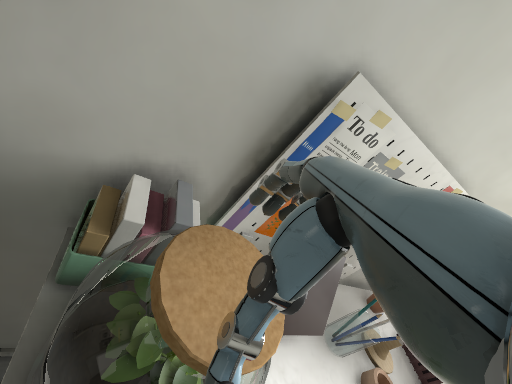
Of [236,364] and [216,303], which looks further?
[216,303]

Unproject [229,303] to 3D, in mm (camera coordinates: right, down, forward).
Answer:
(-22, 91, 198)

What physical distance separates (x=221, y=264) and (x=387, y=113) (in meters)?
0.331

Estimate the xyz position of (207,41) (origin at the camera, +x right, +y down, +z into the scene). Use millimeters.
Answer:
(-56, -175, 283)

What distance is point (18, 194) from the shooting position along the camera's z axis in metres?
0.379

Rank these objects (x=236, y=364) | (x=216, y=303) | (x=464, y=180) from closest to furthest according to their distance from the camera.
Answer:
(x=236, y=364) → (x=216, y=303) → (x=464, y=180)

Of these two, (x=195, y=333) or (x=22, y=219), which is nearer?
(x=195, y=333)

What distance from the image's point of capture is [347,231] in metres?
0.092

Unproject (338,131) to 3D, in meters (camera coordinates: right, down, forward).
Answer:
(0.127, -0.093, 0.374)

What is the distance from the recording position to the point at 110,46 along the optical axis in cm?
26.9

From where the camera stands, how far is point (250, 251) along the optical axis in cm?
25.5

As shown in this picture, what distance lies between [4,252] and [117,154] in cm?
33.7

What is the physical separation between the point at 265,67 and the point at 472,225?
1.024 feet

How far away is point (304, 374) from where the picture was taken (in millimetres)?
524

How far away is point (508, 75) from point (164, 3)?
0.526 m

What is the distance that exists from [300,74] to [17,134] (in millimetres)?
380

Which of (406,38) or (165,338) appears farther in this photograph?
(406,38)

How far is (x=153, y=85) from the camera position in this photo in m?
0.305

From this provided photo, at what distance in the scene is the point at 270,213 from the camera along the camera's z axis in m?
0.255

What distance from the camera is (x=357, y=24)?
0.300m

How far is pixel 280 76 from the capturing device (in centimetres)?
32.7

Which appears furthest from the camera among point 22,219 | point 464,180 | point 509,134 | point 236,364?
point 464,180

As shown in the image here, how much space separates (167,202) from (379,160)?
1.221ft
